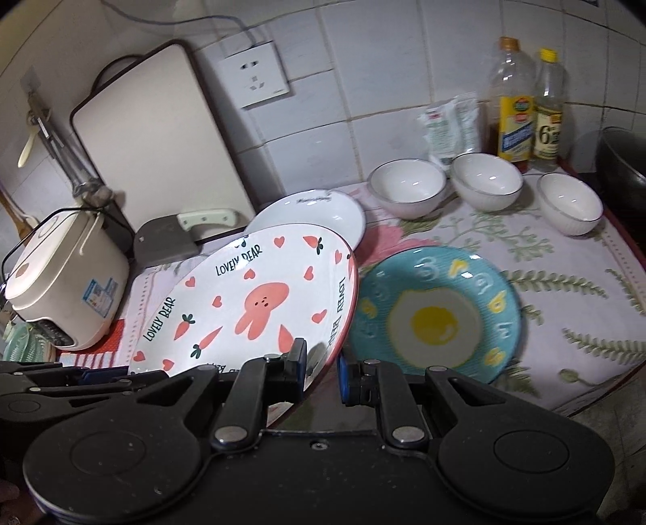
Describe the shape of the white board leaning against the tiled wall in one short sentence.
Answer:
It is rectangular with rounded corners.
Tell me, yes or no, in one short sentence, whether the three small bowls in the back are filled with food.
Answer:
No, the three small bowls are empty.
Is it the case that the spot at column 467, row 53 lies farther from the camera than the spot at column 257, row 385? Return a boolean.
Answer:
true
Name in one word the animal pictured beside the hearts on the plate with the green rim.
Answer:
Rabbit, but the rim is red.
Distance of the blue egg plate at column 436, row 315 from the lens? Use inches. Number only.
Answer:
13.2
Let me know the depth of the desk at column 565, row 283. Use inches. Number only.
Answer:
12.1
